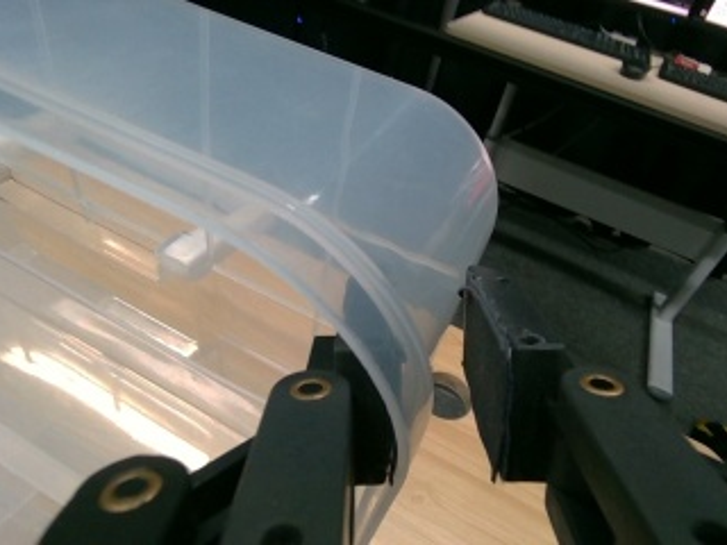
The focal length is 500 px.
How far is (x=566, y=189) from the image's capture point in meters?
1.592

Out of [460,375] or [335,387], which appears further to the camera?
[460,375]

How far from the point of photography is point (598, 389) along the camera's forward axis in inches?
2.67

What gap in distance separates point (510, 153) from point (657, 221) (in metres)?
0.512

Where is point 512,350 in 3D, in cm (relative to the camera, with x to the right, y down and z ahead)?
(2.2, 1.2, 7.3)

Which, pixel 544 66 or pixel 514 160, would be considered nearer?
pixel 544 66

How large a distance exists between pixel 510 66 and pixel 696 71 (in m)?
0.569

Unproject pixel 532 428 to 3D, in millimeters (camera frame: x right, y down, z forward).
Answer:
(26, 24, 74)

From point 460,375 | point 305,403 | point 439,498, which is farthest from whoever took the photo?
point 460,375

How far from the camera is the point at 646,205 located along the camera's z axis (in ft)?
4.928

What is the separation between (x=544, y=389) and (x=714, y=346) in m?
1.903

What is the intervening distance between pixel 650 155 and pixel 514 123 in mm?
469

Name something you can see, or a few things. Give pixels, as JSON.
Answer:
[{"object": "lid", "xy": [407, 282]}]

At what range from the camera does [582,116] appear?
1.659 m

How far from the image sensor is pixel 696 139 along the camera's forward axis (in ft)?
2.969

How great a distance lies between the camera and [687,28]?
1263 millimetres

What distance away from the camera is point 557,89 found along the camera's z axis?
974 millimetres

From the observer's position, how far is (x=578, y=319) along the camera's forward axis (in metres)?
1.548
